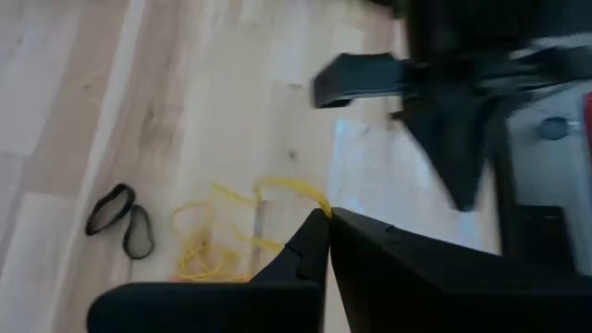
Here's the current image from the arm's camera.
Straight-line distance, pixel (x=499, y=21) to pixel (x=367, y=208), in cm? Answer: ~26.5 cm.
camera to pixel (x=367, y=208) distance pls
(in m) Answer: ~0.384 m.
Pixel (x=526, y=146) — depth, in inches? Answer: ~60.6 in.
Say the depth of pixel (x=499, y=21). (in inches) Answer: ~6.0 in.
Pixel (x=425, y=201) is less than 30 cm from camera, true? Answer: Nope.
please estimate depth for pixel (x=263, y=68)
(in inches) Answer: ~15.2 in.
